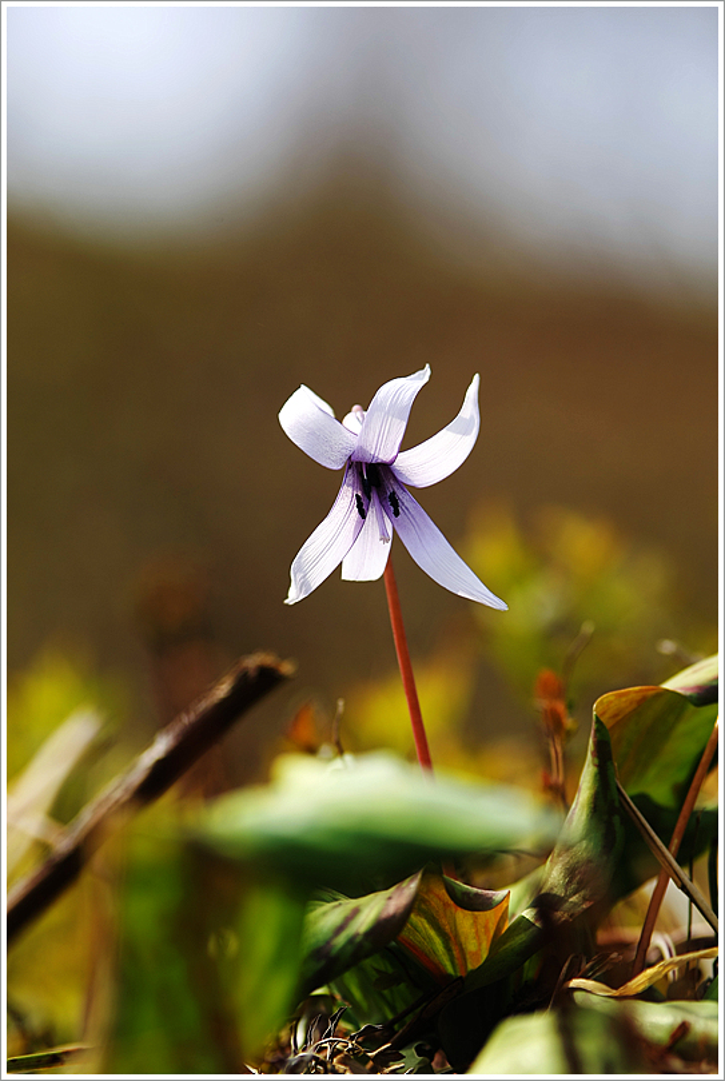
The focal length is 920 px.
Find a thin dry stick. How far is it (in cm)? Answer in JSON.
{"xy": [672, 849], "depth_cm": 21.3}
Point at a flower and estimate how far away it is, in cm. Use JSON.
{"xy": [381, 487], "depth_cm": 23.9}
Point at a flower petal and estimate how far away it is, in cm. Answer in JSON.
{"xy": [327, 543], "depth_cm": 22.5}
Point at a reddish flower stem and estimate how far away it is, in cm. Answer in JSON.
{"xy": [406, 669], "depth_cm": 20.9}
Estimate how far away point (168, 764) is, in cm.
23.4
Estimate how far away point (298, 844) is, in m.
0.137
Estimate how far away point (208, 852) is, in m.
0.138
